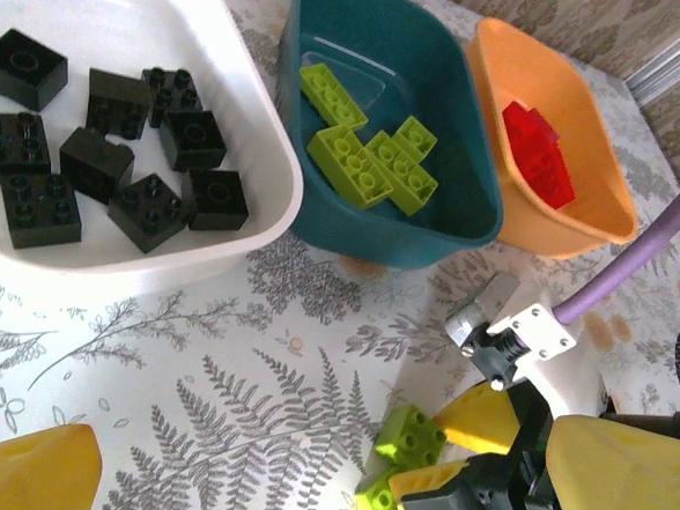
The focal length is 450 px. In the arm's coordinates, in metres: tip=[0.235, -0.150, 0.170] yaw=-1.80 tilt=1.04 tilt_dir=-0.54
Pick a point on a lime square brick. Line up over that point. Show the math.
Lime square brick: at (414, 185)
Where the gripper would land: (173, 491)
Offset right in the image ≈ 0.151 m
Offset up in the image ≈ 0.222 m
Image right, in the arm's axes = (cos(yaw), sin(yaw)) = (cos(-1.80), sin(-1.80)) = (-0.227, -0.974)
Image up, in the arm's axes = (-sin(yaw), cos(yaw)) = (0.974, -0.227)
Move = offset right * image right + offset up * image up = 0.151 * (-0.227, -0.974) + 0.222 * (0.974, -0.227) = (0.182, -0.197) m
Goal = tip + move = (0.235, -0.150) + (0.182, -0.197) = (0.417, -0.347) m
Length of the move = sqrt(0.182^2 + (-0.197)^2) = 0.268 m
Lined up already (within 0.02 m)? 0.268 >= 0.02, so no
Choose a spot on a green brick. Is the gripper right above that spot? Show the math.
Green brick: at (322, 87)
Where the gripper would land: (173, 491)
Offset right in the image ≈ 0.072 m
Offset up in the image ≈ 0.299 m
Image right, in the arm's axes = (cos(yaw), sin(yaw)) = (cos(-1.80), sin(-1.80)) = (-0.227, -0.974)
Image up, in the arm's axes = (-sin(yaw), cos(yaw)) = (0.974, -0.227)
Move = offset right * image right + offset up * image up = 0.072 * (-0.227, -0.974) + 0.299 * (0.974, -0.227) = (0.275, -0.138) m
Goal = tip + move = (0.235, -0.150) + (0.275, -0.138) = (0.510, -0.288) m
Length of the move = sqrt(0.275^2 + (-0.138)^2) = 0.308 m
Lined up (within 0.02 m)? 0.308 >= 0.02, so no
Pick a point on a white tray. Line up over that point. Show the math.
White tray: at (126, 37)
Where the gripper would land: (173, 491)
Offset right in the image ≈ -0.076 m
Offset up in the image ≈ 0.281 m
Image right, in the arm's axes = (cos(yaw), sin(yaw)) = (cos(-1.80), sin(-1.80)) = (-0.227, -0.974)
Image up, in the arm's axes = (-sin(yaw), cos(yaw)) = (0.974, -0.227)
Move = offset right * image right + offset up * image up = -0.076 * (-0.227, -0.974) + 0.281 * (0.974, -0.227) = (0.291, 0.010) m
Goal = tip + move = (0.235, -0.150) + (0.291, 0.010) = (0.526, -0.140) m
Length of the move = sqrt(0.291^2 + 0.010^2) = 0.291 m
Lined up already (within 0.02 m)? 0.291 >= 0.02, so no
